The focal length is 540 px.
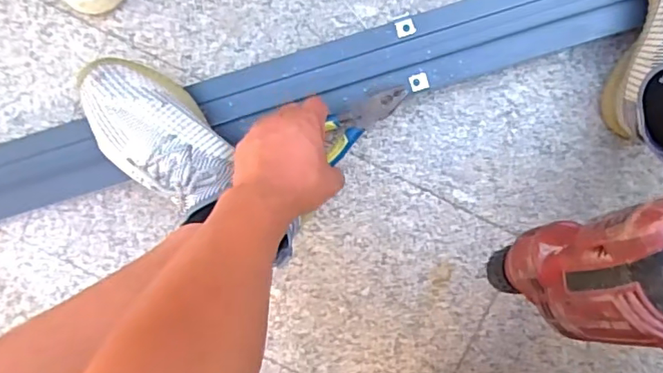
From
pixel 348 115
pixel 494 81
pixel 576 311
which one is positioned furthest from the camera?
pixel 494 81

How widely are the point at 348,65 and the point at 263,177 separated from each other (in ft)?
0.733

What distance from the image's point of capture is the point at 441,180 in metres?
0.691

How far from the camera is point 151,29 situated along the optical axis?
74.8cm

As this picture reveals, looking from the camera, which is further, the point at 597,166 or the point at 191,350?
the point at 597,166

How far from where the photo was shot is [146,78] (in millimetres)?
633

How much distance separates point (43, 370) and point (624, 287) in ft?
1.202

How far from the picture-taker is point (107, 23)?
75.5cm

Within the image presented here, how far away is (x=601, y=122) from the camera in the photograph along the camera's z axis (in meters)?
0.647

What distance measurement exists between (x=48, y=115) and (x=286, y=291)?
0.384 meters

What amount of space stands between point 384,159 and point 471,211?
132 mm

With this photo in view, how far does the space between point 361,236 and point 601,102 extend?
0.351 metres

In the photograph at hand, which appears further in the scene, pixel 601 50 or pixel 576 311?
pixel 601 50

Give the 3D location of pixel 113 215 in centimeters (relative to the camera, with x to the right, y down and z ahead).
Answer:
(-28.1, 3.8, 77.5)

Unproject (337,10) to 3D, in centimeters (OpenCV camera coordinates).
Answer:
(1.1, -22.5, 70.0)

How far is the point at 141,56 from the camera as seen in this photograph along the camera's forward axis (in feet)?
2.472

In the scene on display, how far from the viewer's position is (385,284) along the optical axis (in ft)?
2.351

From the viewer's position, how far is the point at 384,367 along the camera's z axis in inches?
28.57

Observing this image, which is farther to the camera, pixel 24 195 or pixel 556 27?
pixel 24 195

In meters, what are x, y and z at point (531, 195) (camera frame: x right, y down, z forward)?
(0.260, 0.011, 0.673)

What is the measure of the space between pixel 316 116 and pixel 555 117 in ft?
1.034

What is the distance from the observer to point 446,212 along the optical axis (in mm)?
693

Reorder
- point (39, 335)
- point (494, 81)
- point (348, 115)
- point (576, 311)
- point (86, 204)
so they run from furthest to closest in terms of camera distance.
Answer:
point (86, 204) → point (494, 81) → point (348, 115) → point (39, 335) → point (576, 311)
